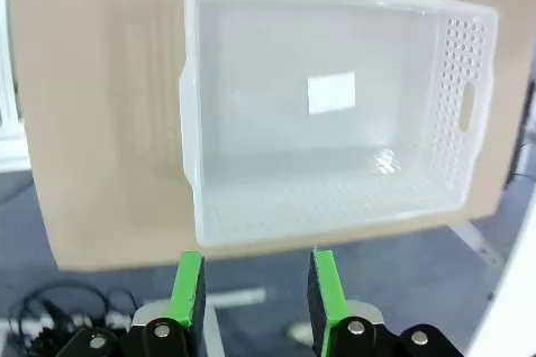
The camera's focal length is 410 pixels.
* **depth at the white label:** 38.9 cm
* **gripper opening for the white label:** 3.6 cm
